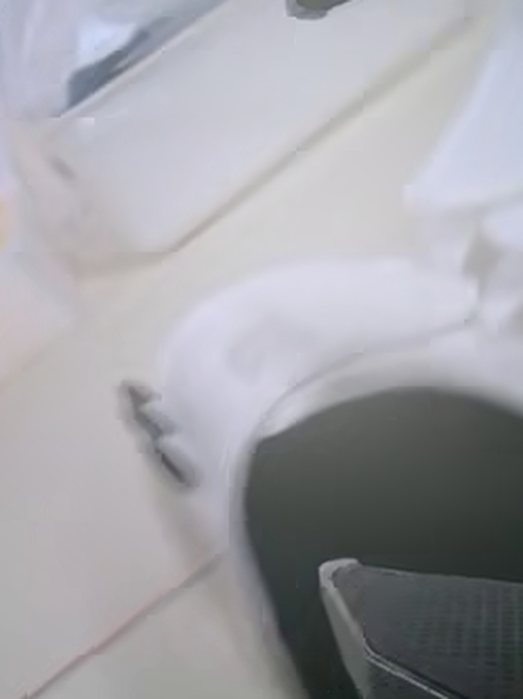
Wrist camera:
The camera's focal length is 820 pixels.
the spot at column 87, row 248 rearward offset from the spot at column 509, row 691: 38.3 centimeters
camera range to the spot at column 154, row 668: 25.6 centimeters
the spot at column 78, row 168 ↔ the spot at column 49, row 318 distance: 9.9 centimeters
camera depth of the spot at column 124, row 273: 47.0 centimeters
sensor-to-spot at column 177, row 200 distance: 44.4 centimeters
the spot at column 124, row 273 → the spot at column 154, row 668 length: 26.1 centimeters
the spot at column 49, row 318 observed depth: 48.2 centimeters
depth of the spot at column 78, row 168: 42.3 centimeters
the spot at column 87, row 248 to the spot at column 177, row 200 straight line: 5.6 centimeters
